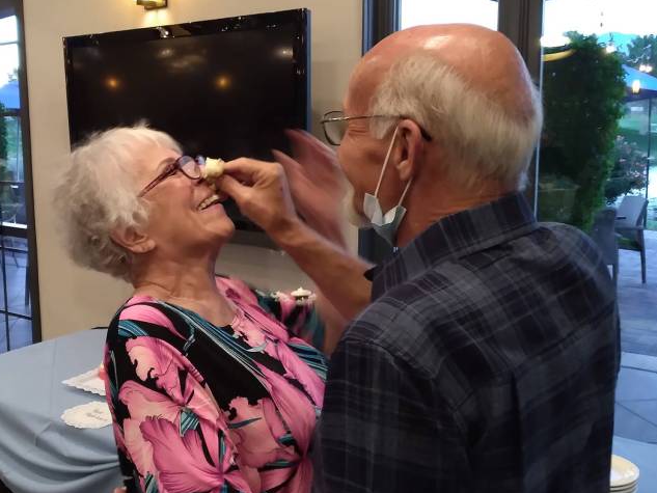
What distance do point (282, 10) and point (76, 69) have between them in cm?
123

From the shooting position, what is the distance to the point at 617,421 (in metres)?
2.41

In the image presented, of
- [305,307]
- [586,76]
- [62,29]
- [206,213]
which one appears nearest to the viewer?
[206,213]

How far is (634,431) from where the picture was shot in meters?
2.37

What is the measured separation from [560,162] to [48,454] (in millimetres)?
2052

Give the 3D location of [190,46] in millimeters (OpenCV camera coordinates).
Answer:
(-594, -863, 2811)

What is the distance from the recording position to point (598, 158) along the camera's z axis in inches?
91.5

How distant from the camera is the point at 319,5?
2662 mm

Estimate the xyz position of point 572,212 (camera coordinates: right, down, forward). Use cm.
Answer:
(91, -13, 241)

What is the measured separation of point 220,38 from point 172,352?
6.30 ft

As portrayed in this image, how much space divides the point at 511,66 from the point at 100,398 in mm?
1922

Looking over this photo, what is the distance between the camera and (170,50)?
2883 mm

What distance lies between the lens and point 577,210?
2.40 meters

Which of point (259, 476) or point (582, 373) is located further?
point (259, 476)

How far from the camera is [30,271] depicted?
4.03 m

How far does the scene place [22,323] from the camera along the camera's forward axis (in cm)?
428

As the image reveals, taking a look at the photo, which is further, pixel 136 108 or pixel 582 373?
pixel 136 108

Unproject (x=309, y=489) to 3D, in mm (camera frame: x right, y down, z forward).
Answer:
(-35, 451, 1208)

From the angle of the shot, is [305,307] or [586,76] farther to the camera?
[586,76]

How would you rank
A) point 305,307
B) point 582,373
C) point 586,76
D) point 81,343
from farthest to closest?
point 81,343
point 586,76
point 305,307
point 582,373

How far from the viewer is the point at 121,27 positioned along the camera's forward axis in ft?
10.9

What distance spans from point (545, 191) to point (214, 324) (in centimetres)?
159

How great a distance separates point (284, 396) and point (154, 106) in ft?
6.98
